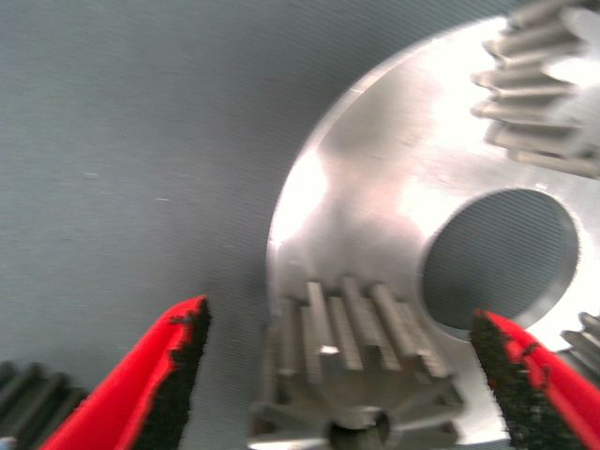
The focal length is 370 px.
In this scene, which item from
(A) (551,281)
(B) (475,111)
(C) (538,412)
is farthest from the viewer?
(A) (551,281)

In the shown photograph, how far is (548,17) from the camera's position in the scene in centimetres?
8.3

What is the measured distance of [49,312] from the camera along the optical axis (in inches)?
4.44

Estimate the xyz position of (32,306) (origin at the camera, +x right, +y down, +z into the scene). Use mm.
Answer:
(-84, 24, 112)

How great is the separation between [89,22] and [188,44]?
0.077ft

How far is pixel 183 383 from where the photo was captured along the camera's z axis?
76mm

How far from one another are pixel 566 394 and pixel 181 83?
0.352 ft

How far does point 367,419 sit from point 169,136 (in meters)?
0.087

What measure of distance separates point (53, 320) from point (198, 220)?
0.058 m

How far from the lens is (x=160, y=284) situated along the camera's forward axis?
111mm

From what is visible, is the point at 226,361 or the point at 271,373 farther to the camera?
the point at 226,361

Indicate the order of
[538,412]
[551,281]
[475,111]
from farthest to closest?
1. [551,281]
2. [475,111]
3. [538,412]

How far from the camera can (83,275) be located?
10.9cm

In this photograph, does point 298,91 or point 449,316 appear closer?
point 298,91

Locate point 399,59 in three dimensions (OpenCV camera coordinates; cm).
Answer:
(2.3, -4.3, 9.1)

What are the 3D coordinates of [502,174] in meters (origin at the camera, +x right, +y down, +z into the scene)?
(0.055, -0.015, 0.101)

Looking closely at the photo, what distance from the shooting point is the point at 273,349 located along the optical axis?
91 millimetres

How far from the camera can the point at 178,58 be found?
91 millimetres

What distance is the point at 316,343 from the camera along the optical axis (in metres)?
0.088

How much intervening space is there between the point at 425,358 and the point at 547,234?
63 mm

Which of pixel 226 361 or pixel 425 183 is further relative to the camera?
pixel 226 361

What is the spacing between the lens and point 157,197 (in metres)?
0.102
